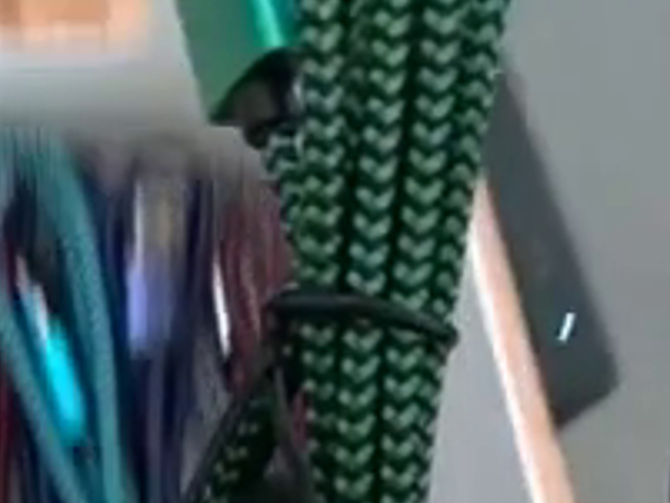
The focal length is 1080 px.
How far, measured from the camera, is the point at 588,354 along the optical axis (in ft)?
3.773

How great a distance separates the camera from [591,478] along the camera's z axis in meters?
1.098

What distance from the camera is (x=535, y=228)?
120.0cm

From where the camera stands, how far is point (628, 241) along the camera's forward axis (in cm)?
121.6

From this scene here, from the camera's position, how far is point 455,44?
85mm

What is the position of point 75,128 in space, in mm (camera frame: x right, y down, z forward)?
(-50, -24, 217)

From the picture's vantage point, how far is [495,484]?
17.6cm

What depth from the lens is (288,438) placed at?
0.086 m

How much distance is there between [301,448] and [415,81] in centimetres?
3.0

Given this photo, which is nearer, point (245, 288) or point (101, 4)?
point (245, 288)

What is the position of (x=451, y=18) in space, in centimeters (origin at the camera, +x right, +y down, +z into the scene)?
(0.9, -1.8, 8.5)

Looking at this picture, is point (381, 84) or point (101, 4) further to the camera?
point (101, 4)

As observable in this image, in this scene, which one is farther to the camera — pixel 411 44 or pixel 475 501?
pixel 475 501

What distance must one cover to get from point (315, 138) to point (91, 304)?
12.8 cm

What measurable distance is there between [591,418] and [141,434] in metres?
0.981

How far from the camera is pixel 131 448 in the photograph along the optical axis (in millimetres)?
200

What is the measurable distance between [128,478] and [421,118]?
0.132 metres

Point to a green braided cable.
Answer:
(395,201)
